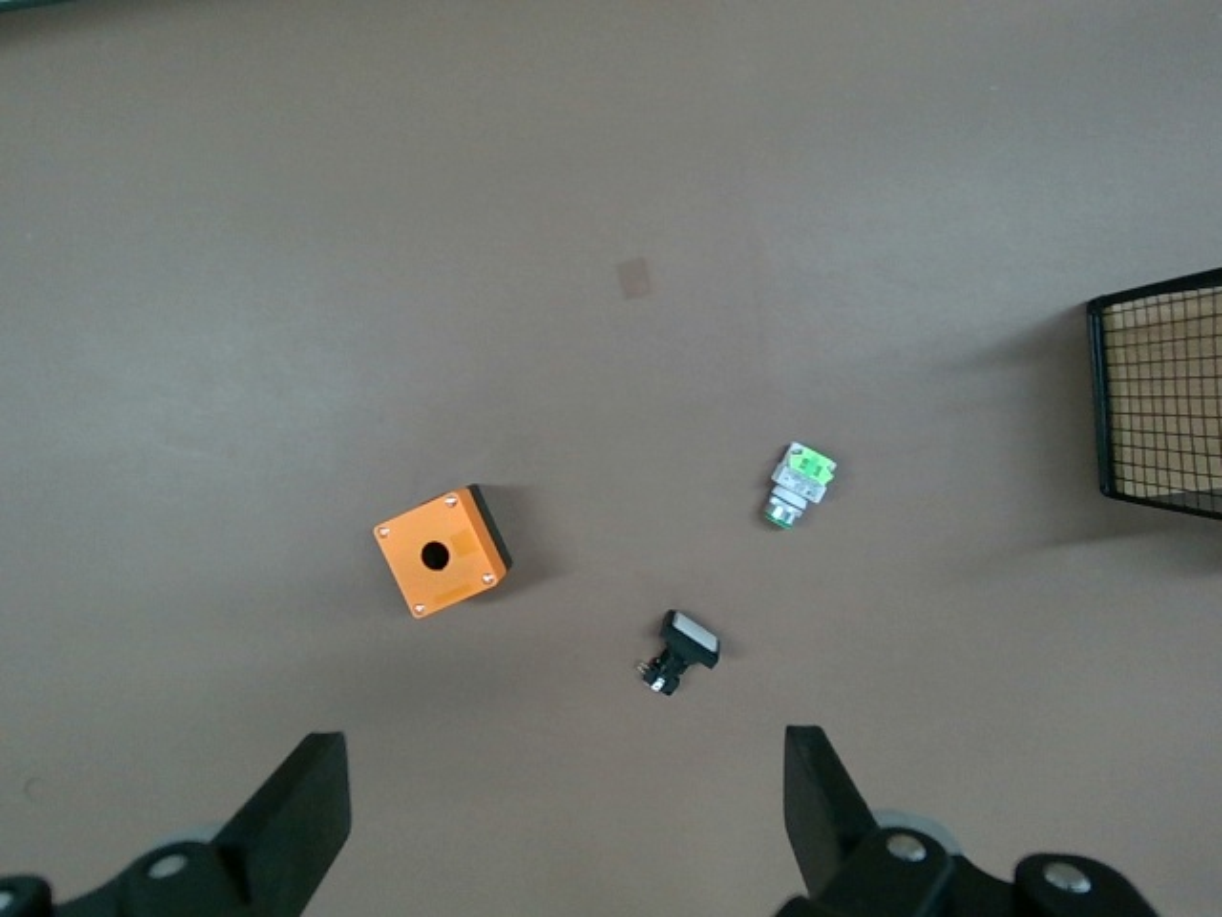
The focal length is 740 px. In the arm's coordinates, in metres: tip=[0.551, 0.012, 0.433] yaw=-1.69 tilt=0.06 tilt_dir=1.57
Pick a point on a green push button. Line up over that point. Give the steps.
Green push button: pixel (800, 484)
Spot straight below the gripper: (635, 491)
Offset right in the picture ~ 0.128 m
Offset up in the picture ~ 0.007 m
Picture right, in the arm's axes = (cos(yaw), sin(yaw)) = (cos(-1.69), sin(-1.69)) = (-0.119, -0.993)
Picture up, in the arm's axes = (-sin(yaw), cos(yaw)) = (0.993, -0.119)
Move = offset right * picture right + offset up * picture up = 0.128 * (-0.119, -0.993) + 0.007 * (0.993, -0.119) = (-0.008, -0.128) m
Target = tip + move = (0.551, 0.012) + (-0.008, -0.128) = (0.543, -0.116) m
Distance to move = sqrt((-0.008)**2 + (-0.128)**2) = 0.128 m
Lined up to begin with (within 0.02 m)? 0.128 >= 0.02, so no
